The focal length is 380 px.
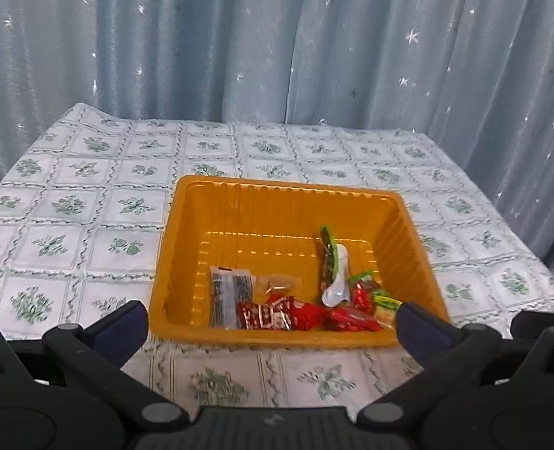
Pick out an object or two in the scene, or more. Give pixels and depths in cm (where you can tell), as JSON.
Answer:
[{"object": "small clear packet", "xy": [280, 281]}, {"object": "orange plastic tray", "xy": [181, 256], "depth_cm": 37.2}, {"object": "dark striped packet", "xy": [231, 296], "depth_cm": 36.8}, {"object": "white wrapper", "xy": [338, 285], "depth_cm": 39.5}, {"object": "white cloth", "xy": [78, 240], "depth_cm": 41.7}]

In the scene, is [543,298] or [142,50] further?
[142,50]

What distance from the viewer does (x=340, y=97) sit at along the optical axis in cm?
79.8

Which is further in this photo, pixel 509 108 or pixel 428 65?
pixel 509 108

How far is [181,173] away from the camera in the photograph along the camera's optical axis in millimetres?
559

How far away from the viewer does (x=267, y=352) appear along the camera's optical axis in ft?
1.160

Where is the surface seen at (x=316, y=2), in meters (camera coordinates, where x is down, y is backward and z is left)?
(-0.412, -0.616, -0.075)

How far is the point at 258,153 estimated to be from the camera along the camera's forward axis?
2.100ft

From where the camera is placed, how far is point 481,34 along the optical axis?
2.453ft

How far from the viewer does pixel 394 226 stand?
1.458ft

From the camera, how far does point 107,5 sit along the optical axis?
0.570m

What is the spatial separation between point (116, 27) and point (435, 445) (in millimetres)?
766

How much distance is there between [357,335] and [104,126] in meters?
0.590

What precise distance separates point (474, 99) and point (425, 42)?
27.3 centimetres

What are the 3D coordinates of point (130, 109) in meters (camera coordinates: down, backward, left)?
(-0.237, -0.719, 0.303)

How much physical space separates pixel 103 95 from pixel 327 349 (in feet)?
2.090

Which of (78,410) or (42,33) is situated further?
(42,33)

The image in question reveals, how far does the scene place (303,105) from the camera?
0.763 m
